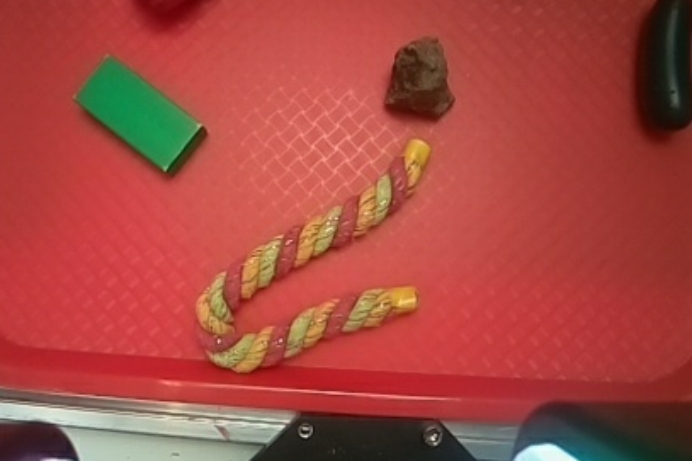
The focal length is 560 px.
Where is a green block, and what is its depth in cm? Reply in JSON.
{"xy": [138, 113], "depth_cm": 27.4}
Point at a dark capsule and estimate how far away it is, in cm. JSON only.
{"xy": [669, 56], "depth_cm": 26.6}
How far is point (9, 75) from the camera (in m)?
0.28
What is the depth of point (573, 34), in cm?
28.6
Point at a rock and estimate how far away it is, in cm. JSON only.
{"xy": [419, 79], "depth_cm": 26.2}
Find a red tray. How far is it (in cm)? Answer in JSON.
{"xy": [567, 317], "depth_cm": 27.5}
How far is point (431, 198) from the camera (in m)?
0.28
